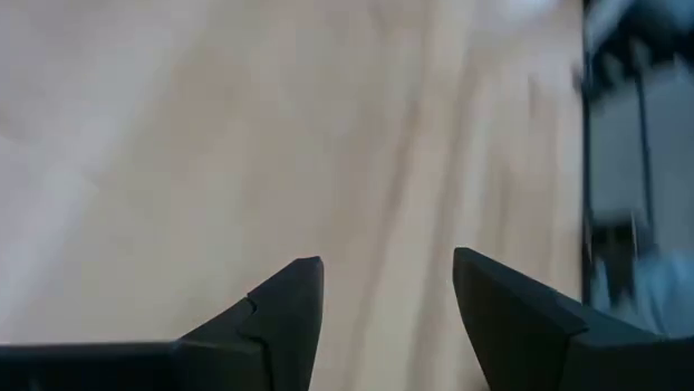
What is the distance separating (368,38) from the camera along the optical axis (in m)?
0.344

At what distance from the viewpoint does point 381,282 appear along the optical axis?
0.899 feet

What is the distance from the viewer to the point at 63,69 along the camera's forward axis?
0.227 meters

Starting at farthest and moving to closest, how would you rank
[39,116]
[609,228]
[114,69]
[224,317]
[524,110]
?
[524,110]
[609,228]
[114,69]
[39,116]
[224,317]

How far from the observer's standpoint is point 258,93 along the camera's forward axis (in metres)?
0.279

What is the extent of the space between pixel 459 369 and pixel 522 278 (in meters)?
0.236

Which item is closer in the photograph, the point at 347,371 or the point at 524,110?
the point at 347,371

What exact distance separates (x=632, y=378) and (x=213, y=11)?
32.4 centimetres

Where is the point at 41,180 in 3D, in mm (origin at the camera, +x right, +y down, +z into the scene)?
(-174, -9, 206)

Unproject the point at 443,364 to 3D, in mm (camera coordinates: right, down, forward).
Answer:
(74, 130, 274)

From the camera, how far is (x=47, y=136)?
0.700 feet

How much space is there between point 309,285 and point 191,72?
9.18 inches

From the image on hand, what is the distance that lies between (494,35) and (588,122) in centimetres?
16.8

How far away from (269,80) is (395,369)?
0.238 m

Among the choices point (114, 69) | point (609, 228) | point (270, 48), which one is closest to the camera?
point (114, 69)

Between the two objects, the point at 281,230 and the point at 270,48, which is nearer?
the point at 281,230

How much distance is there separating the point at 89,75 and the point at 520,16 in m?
0.486

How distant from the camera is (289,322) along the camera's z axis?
70mm

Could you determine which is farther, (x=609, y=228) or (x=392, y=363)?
(x=609, y=228)

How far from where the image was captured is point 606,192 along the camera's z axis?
1.331ft

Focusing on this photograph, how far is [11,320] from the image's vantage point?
0.183 meters

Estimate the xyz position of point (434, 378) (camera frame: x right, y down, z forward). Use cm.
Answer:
(6.6, 13.7, 26.8)

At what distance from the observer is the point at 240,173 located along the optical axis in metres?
0.254
